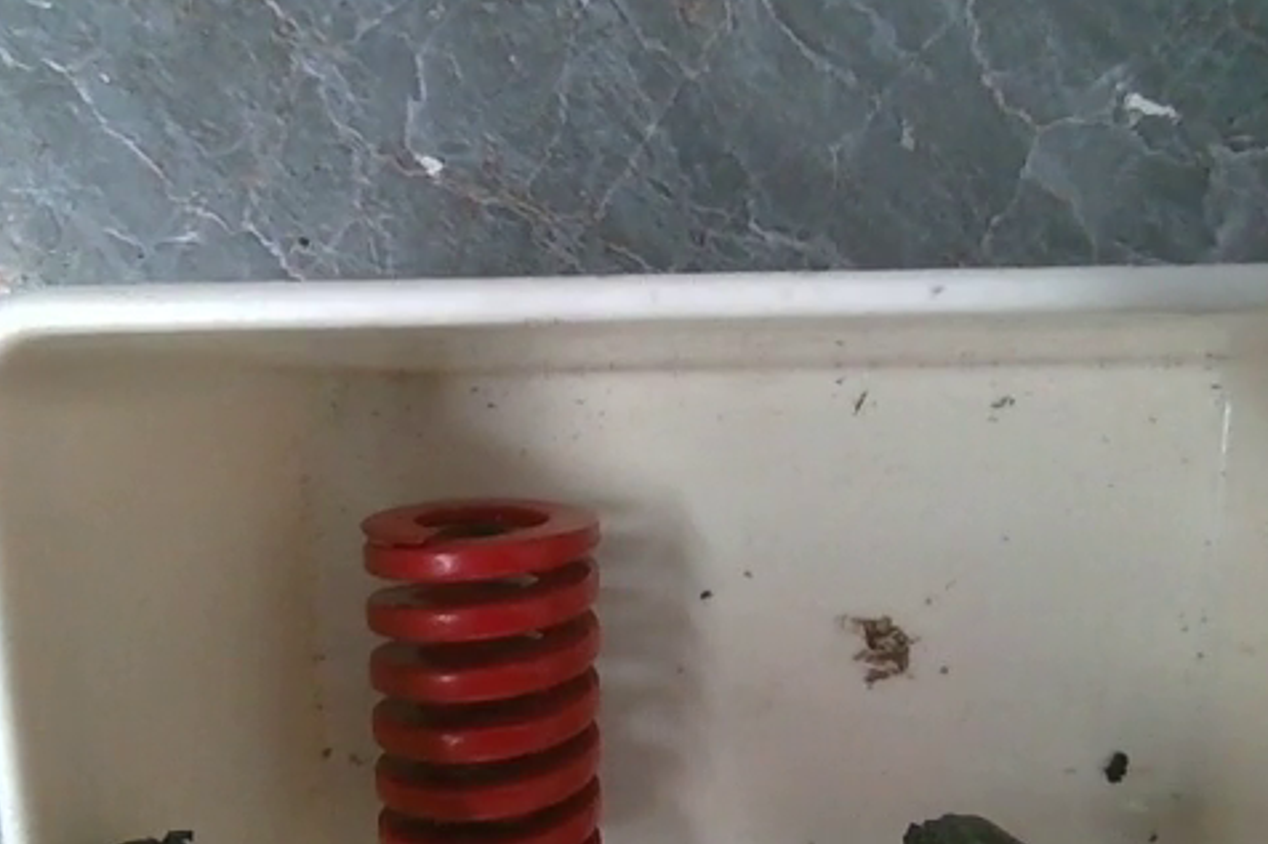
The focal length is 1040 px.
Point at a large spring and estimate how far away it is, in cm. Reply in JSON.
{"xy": [480, 669], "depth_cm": 12.1}
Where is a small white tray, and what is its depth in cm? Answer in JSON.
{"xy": [1096, 477], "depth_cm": 14.1}
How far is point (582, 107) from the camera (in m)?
0.138
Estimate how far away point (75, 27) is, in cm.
14.0
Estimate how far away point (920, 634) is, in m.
0.146
